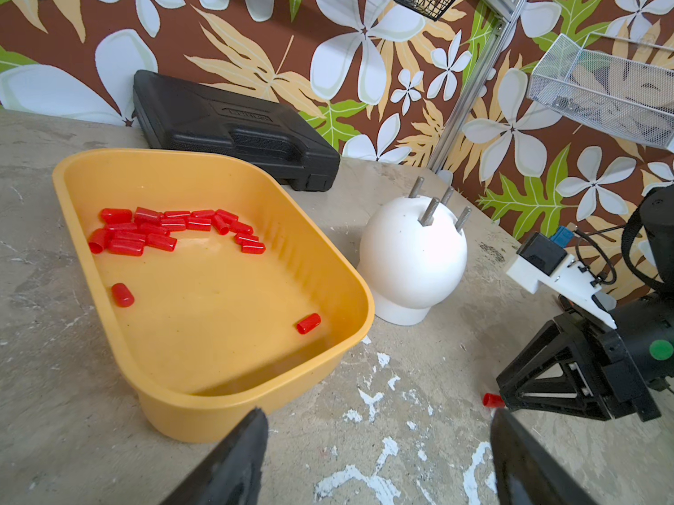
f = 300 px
What's the planar correction from the current tool axis to the yellow tub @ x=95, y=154?
Adjust 0.226 metres left and 0.047 metres up.
I need to know whether the white dome is less than 0.36 metres from the hand's fingertips.
Yes
How far forward until the jaws are level with the yellow tub?
It's 0.183 metres.
